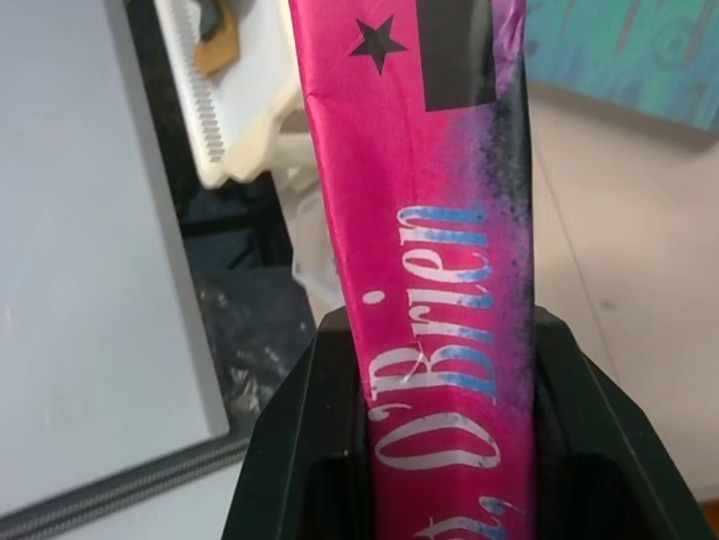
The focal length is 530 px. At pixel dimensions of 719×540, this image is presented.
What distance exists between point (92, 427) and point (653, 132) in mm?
662

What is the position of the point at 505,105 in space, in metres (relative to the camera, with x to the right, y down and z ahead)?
(0.017, -0.019, 0.059)

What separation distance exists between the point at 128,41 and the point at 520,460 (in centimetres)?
83.7

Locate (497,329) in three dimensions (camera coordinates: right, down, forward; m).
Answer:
(0.017, 0.007, 0.062)

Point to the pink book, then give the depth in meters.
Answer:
(423,226), 0.062 meters

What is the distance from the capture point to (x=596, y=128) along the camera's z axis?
333 millimetres

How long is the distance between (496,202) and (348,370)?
0.097 feet

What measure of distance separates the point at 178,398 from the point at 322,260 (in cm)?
30.8

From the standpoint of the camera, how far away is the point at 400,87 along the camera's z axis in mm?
60

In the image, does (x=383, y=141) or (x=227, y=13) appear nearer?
(x=383, y=141)

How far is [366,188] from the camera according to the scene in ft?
0.204

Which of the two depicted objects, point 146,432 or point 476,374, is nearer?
point 476,374

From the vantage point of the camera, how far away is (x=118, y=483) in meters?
0.642

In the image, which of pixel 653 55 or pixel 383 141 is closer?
pixel 383 141

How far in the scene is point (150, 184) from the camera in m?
0.739

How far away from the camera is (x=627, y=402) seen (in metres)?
0.063

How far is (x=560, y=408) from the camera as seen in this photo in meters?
0.063

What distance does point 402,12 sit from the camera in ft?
0.192
